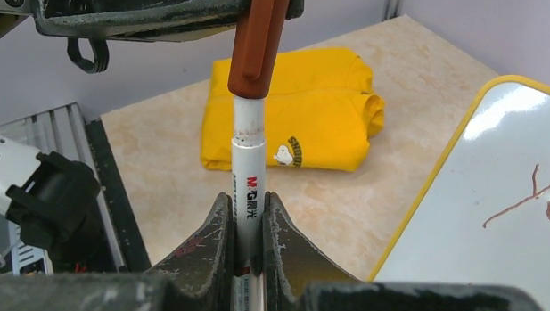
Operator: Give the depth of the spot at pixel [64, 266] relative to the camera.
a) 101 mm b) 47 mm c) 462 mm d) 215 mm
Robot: c
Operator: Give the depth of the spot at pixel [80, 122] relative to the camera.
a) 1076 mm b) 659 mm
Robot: b
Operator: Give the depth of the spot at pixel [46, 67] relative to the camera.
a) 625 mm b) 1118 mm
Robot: a
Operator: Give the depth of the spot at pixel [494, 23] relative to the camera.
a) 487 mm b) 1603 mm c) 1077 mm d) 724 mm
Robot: d
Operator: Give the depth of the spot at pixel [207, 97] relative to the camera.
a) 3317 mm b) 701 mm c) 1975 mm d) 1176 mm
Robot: b
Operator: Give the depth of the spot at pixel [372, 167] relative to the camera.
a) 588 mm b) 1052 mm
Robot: a
